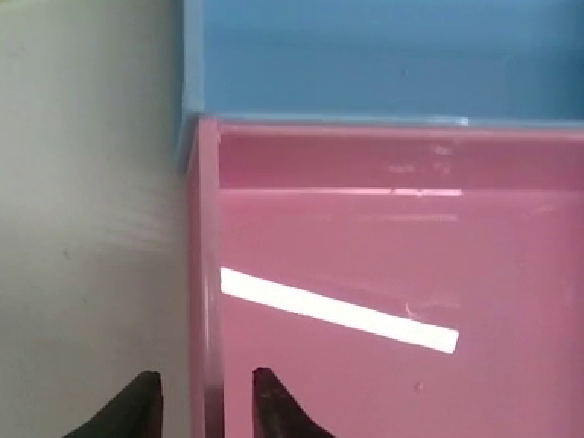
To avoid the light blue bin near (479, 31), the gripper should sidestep left.
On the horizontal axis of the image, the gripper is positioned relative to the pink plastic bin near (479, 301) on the left.
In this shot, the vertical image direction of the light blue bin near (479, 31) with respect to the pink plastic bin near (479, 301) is up.
